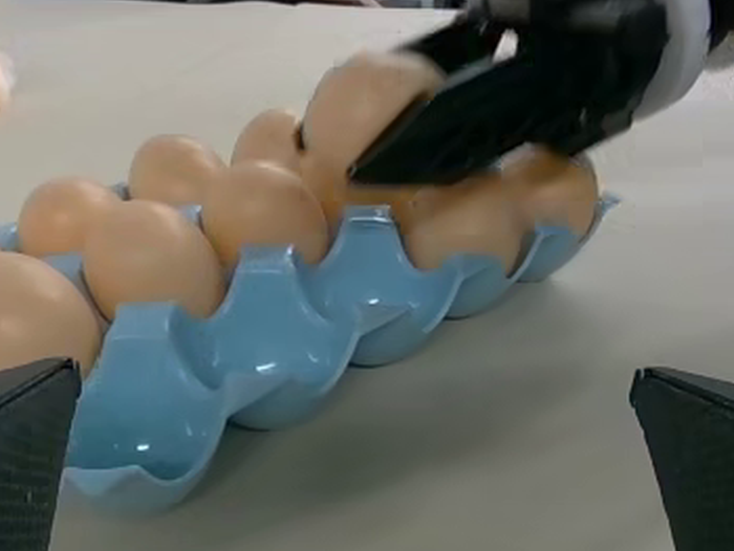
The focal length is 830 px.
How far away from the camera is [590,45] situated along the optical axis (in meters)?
0.246

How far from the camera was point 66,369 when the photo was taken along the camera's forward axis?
0.099 meters

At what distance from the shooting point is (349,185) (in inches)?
9.71

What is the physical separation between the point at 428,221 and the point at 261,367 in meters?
0.072

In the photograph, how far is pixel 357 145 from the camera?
248mm

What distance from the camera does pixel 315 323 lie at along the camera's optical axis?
226 millimetres

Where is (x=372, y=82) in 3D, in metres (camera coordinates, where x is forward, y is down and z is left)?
(0.245, -0.055, -0.001)

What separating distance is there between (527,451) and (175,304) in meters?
0.105

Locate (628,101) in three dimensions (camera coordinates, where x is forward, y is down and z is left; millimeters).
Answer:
(254, -51, -76)

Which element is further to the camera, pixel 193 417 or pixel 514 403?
pixel 514 403

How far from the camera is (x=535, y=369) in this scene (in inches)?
10.47

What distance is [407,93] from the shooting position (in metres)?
0.242

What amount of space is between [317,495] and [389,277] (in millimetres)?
66

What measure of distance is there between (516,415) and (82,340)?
12.5 cm

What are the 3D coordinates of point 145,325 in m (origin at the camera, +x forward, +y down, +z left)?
(0.209, 0.013, 0.057)

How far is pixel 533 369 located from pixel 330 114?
0.102m

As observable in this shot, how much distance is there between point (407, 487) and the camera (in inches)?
8.48

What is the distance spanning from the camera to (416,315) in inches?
9.39

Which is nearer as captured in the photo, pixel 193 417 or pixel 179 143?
pixel 193 417
